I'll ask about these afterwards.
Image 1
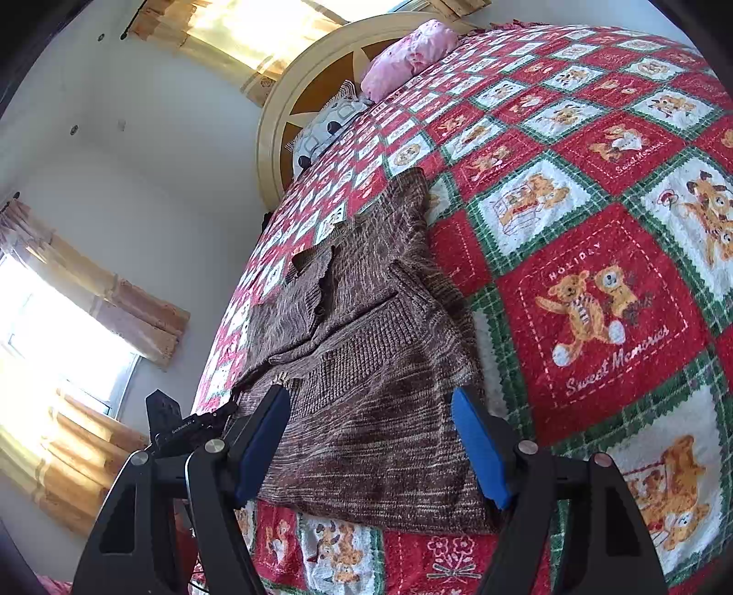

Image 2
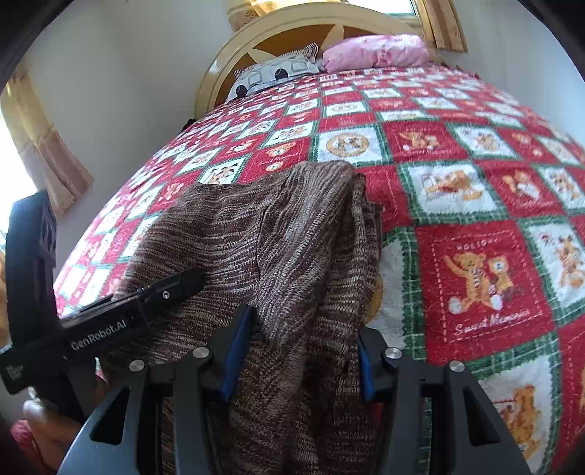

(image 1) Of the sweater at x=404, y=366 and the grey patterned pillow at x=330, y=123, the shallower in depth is the sweater.
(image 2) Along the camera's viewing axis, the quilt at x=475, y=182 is 0.15 meters out.
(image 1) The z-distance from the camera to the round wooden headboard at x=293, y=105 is 1.35 meters.
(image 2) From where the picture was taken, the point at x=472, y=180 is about 0.15 meters away.
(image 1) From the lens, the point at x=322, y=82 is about 1.23 meters away.
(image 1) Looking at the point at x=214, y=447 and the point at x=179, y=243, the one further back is the point at x=179, y=243.
